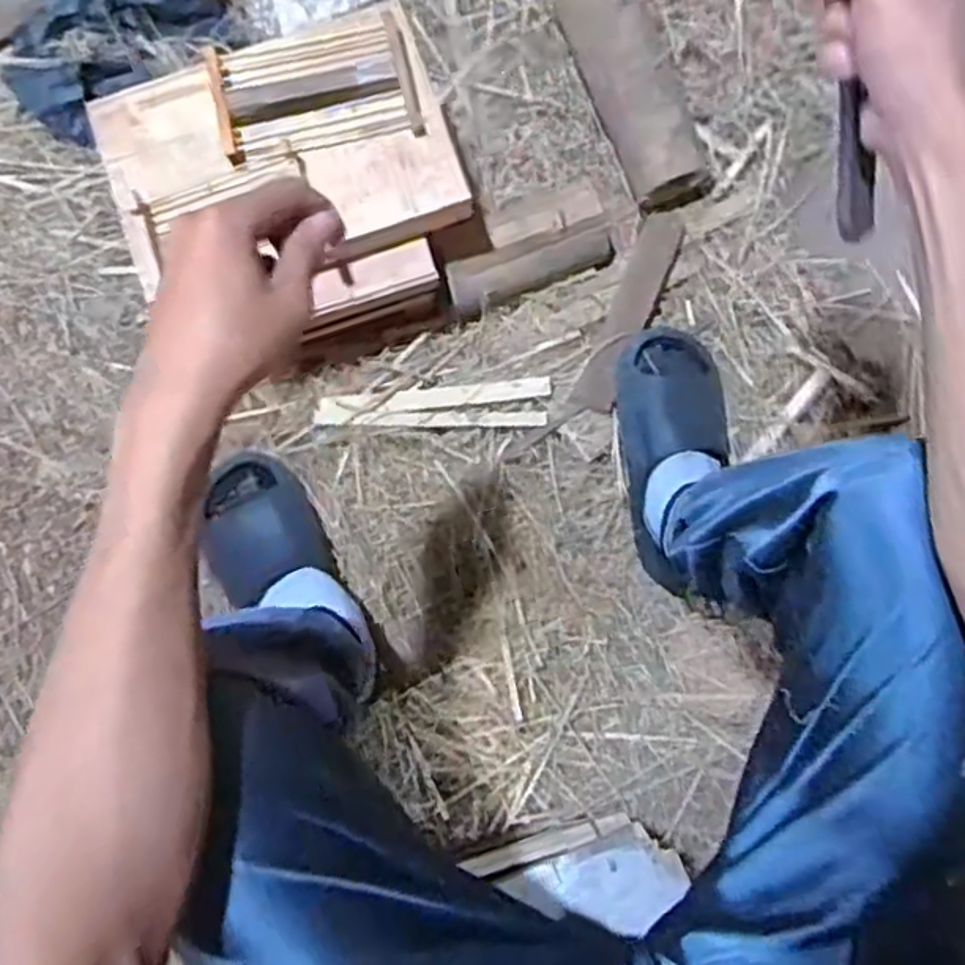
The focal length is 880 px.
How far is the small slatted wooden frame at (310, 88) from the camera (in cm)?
76.7
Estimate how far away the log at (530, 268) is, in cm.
91.5
